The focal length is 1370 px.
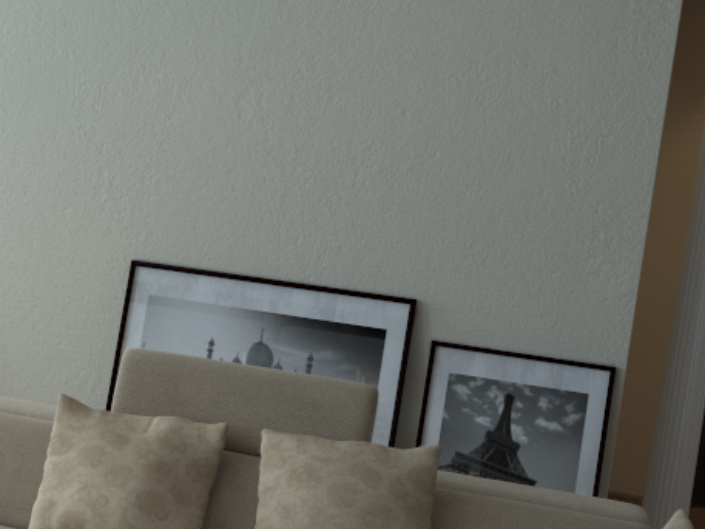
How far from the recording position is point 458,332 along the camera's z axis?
5455 millimetres

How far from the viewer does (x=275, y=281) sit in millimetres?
5526

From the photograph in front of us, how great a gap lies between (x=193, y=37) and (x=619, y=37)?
1.66 meters

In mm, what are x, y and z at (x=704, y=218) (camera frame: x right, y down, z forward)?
(1403, -183, 5738)

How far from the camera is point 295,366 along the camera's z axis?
5.47 m

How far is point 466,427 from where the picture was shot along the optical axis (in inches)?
212

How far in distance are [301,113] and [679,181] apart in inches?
133

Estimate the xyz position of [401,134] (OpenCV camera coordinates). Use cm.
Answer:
(19, -51, 547)

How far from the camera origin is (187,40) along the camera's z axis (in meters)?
5.58

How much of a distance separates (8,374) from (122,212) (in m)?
0.86

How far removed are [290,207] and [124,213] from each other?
70cm

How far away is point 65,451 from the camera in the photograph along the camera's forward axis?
153 inches

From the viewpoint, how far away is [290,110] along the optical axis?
553cm

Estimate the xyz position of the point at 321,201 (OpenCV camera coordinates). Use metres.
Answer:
(-0.13, -0.25, 5.52)

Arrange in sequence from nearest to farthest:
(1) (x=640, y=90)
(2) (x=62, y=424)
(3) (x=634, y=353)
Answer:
1. (2) (x=62, y=424)
2. (1) (x=640, y=90)
3. (3) (x=634, y=353)

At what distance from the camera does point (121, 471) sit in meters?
3.80

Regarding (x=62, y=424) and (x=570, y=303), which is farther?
(x=570, y=303)

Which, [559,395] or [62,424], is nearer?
[62,424]

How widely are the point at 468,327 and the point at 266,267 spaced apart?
839 mm

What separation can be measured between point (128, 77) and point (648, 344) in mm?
3914

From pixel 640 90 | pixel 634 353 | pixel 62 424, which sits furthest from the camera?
pixel 634 353

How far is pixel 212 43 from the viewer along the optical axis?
18.3 feet
